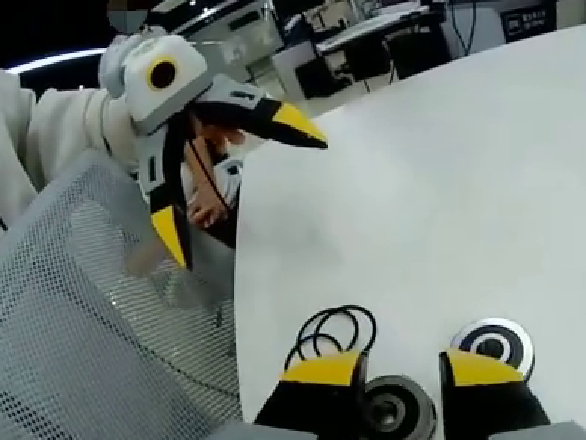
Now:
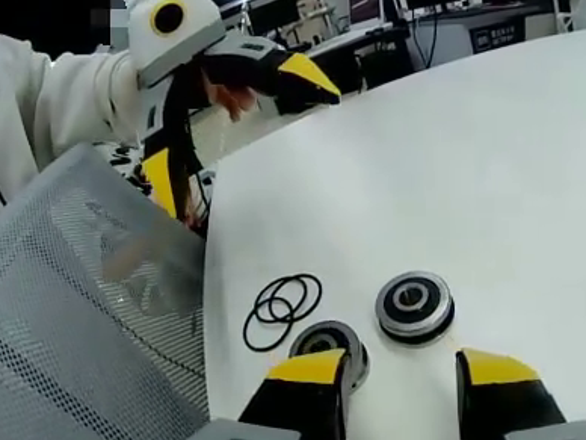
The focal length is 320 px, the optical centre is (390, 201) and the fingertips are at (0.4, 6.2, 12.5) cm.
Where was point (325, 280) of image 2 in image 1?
[377, 313]
